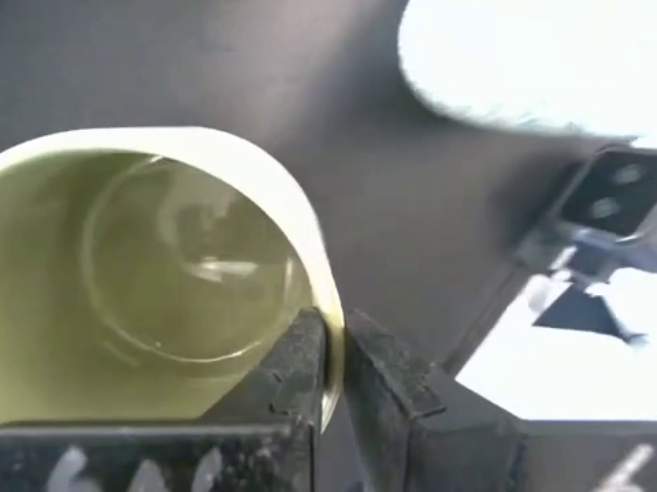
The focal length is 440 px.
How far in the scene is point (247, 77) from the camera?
0.174m

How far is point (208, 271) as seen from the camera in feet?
0.517

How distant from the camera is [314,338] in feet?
0.279

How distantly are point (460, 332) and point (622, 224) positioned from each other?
0.086 m

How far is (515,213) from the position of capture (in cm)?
22.4

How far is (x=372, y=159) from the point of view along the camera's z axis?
0.197 m

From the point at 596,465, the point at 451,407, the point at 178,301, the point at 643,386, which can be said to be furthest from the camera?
the point at 643,386

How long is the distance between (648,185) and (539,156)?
0.152 ft

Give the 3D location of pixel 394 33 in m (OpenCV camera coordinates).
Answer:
(0.027, -0.088, 0.186)

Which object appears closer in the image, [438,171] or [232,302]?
[232,302]

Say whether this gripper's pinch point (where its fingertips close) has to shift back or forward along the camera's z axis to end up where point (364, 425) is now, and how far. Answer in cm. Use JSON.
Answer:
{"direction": "back", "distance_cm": 3.2}

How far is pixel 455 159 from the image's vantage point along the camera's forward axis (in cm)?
20.8

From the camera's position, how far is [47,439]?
0.033 metres

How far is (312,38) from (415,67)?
0.143ft

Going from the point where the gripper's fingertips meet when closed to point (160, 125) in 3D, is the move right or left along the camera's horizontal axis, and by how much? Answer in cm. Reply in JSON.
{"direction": "left", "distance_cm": 6.7}

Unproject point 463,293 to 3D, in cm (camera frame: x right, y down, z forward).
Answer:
(6.7, 2.4, 22.7)

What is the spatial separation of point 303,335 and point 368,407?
0.063 ft

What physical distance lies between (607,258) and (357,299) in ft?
0.349

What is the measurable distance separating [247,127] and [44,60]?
77 millimetres

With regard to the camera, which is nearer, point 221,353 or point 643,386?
point 221,353

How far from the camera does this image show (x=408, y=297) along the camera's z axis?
0.220 meters

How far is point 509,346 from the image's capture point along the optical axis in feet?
0.799

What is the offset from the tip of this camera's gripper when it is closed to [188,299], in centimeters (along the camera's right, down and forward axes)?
(-5.2, -0.1, 4.7)

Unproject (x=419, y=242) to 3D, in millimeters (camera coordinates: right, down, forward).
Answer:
(42, -2, 214)

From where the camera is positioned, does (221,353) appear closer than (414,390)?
No

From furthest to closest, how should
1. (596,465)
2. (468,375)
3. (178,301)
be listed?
(468,375), (178,301), (596,465)

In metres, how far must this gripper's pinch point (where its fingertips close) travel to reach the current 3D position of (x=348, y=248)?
0.097
